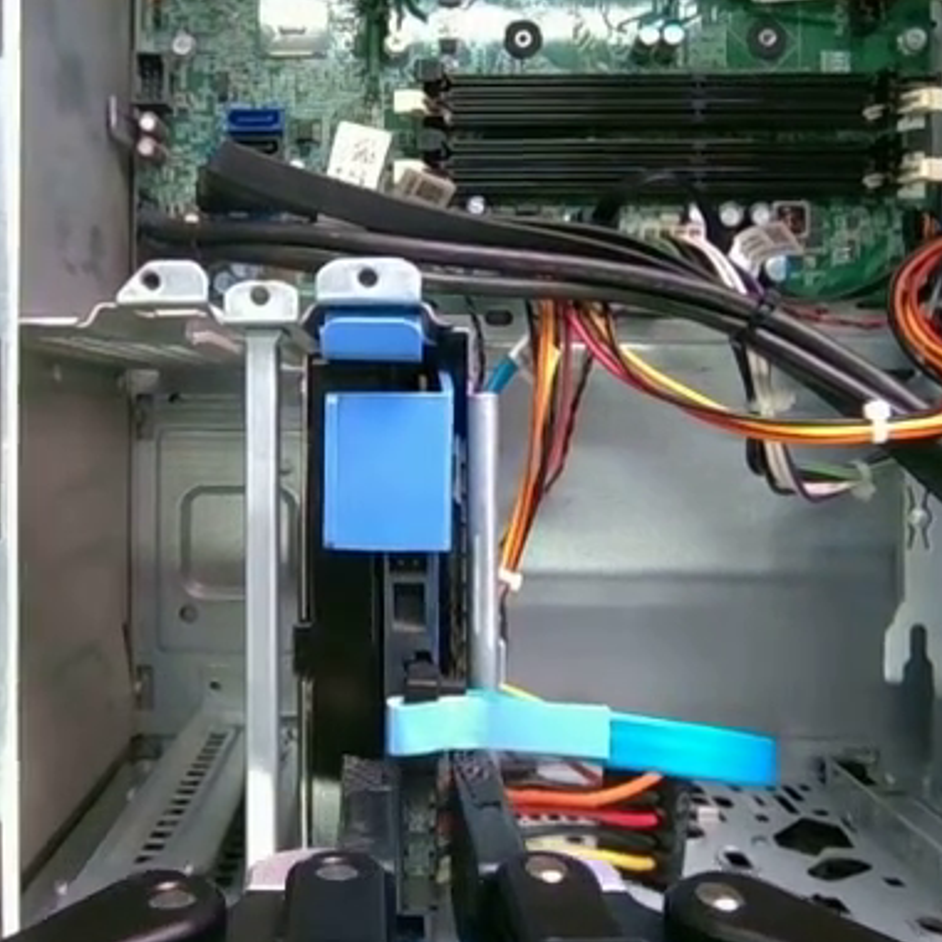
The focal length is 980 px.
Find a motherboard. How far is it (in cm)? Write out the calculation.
Location: (459, 8)
Edge pixels: (137, 40), (933, 57)
Size in pixels = sqrt((933 - 137)^2 + (57 - 40)^2) = 796 px
Actual size: about 24.5 cm
Distance = focal length * actual size / size in pixels = 980 * 24.5 / 796 = 30.2 cm
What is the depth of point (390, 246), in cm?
23.0
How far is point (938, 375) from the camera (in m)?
0.244
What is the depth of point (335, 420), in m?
0.161
